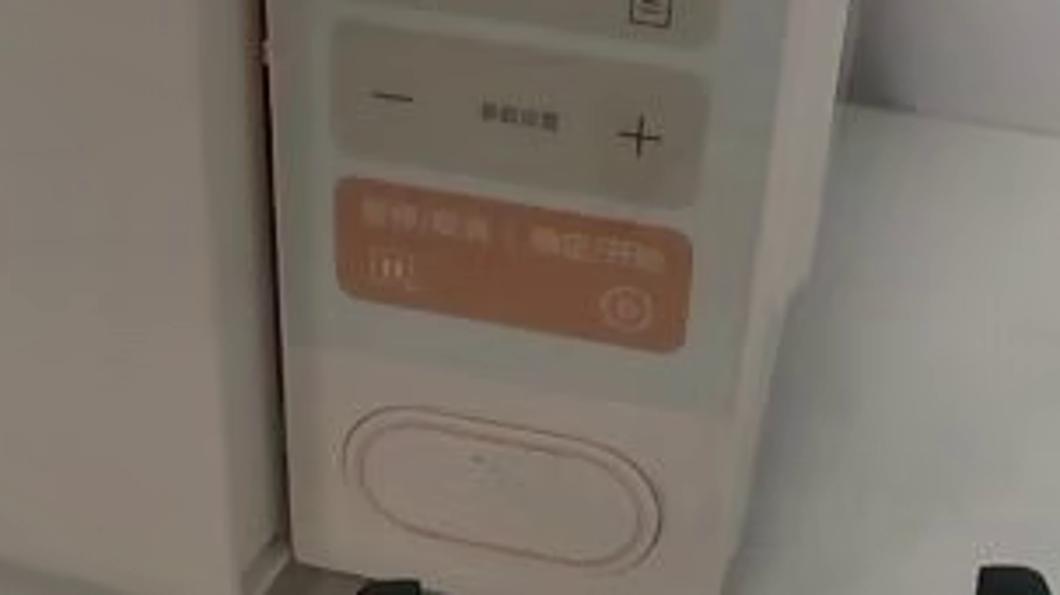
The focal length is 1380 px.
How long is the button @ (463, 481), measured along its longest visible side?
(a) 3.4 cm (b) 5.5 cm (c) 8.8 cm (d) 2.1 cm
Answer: b
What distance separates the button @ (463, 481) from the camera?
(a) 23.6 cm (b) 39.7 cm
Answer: a
